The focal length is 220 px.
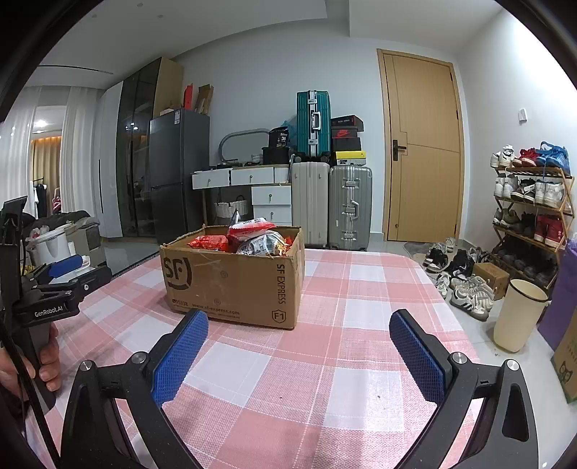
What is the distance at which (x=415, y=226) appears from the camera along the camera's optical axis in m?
2.50

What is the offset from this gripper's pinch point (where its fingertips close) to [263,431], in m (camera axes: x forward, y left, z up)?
(0.024, 0.034, -0.133)

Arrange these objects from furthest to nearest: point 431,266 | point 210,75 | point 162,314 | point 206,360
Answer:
1. point 210,75
2. point 431,266
3. point 162,314
4. point 206,360

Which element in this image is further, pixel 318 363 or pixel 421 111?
pixel 421 111

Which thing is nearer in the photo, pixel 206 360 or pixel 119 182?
pixel 206 360

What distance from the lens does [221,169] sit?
213.1cm

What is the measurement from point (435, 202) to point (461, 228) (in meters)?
0.56

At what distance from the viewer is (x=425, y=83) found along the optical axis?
6.391 feet

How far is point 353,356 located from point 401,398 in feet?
0.28

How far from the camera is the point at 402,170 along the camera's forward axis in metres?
2.34

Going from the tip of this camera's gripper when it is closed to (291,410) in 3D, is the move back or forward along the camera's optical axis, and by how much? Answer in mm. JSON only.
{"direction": "forward", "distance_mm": 50}

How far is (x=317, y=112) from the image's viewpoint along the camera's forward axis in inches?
76.32

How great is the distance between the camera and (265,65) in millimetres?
2178

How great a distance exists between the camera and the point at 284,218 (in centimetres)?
216.6

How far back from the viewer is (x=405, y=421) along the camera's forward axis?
15.0cm

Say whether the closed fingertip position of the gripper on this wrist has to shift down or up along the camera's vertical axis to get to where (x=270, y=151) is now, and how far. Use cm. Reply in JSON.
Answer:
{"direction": "up", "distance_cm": 103.5}

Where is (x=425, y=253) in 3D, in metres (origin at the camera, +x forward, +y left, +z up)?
(2.151, -1.400, -0.040)

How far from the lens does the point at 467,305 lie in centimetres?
108.1

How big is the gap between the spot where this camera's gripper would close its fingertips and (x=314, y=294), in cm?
28.5

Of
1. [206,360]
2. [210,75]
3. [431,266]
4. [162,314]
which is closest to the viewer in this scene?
[206,360]

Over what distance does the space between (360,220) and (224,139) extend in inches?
78.42

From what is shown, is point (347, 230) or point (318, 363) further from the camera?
point (347, 230)

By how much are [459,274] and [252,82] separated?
10.570ft

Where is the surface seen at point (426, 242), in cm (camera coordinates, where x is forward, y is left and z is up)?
(253.1, -165.4, 8.8)

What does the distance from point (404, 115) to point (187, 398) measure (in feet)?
9.93

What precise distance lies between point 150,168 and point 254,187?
4.992 ft

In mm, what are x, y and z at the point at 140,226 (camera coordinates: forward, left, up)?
(2656, 2320, 345)
